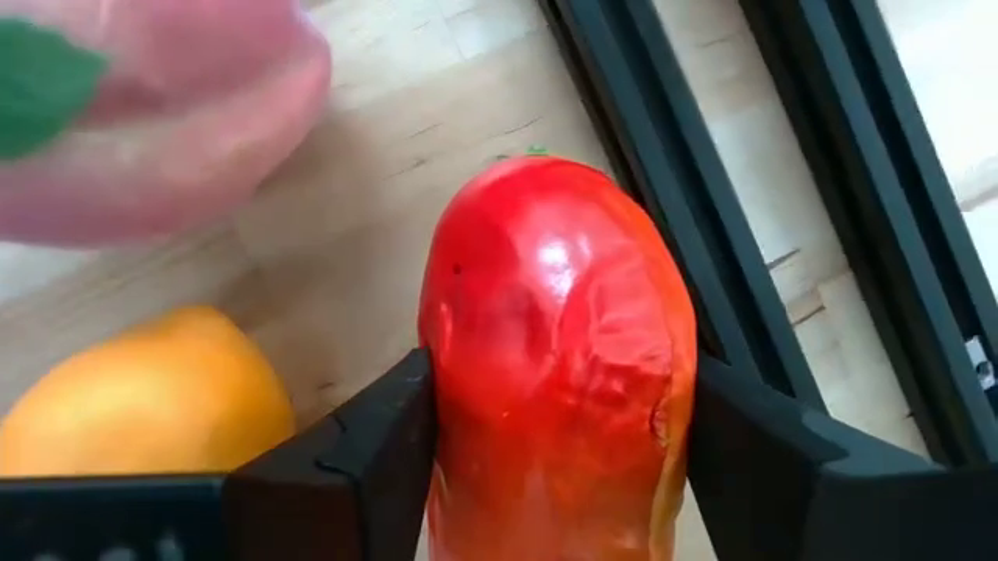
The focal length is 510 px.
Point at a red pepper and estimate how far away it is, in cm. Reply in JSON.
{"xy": [559, 326], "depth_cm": 8.1}
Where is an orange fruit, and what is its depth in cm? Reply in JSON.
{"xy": [164, 404], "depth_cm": 9.3}
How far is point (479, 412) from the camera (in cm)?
8.5
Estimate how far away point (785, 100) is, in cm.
14.4
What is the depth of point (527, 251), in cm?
8.5
